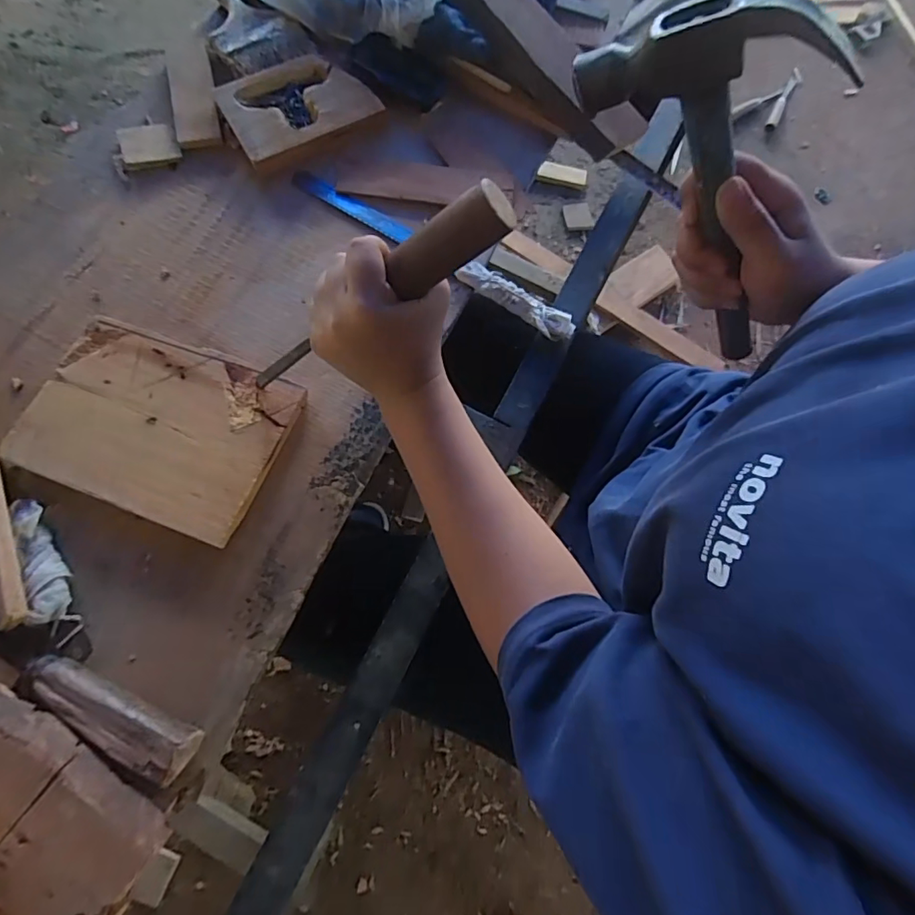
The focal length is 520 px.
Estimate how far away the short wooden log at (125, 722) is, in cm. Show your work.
Opposite edges: (23, 674), (188, 765)
Real size: about 12.3 cm
Size in the image = sqrt((188 - 23)^2 + (765 - 674)^2) = 188 px
Distance = focal length * real size / size in the image = 520 * 12.3 / 188 = 34.0 cm
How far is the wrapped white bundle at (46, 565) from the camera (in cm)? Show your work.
Opposite edges: (27, 499), (57, 647)
Real size: about 10.8 cm
Size in the image = sqrt((57 - 27)^2 + (647 - 499)^2) = 151 px
Distance = focal length * real size / size in the image = 520 * 10.8 / 151 = 37.2 cm
